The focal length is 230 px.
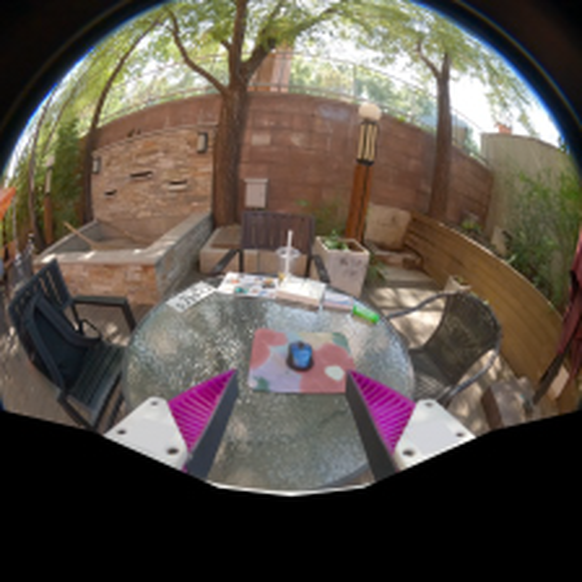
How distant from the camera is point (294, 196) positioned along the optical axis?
3368 millimetres

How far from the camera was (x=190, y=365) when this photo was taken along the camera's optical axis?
0.48 metres

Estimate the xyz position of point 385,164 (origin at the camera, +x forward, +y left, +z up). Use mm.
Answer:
(3127, -1570, 2084)

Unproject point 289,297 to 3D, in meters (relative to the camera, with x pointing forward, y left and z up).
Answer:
(0.764, 0.006, -0.024)

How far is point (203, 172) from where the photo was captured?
283.3 cm

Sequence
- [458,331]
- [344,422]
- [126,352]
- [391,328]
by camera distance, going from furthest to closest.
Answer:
[458,331]
[391,328]
[126,352]
[344,422]

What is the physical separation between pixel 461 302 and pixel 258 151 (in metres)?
3.27

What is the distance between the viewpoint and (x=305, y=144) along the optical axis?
2948 millimetres

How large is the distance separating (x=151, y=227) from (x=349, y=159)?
3386 mm

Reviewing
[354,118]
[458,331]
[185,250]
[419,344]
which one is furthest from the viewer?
[354,118]

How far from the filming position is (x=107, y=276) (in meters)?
1.61

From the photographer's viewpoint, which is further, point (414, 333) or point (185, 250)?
point (185, 250)

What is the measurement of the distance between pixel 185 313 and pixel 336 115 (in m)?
3.62

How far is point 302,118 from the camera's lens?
271.3 centimetres

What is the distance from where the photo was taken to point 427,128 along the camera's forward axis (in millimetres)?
2687

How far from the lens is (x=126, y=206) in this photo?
2.90 meters

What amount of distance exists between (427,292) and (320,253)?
160.7 centimetres

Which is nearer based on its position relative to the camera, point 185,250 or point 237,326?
point 237,326

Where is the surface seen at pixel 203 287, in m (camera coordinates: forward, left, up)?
(0.777, 0.314, 0.011)

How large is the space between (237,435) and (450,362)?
3.540 ft

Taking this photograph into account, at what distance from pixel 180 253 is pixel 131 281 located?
24.57 inches

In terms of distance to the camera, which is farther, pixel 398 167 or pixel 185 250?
pixel 398 167

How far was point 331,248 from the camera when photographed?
2096 mm
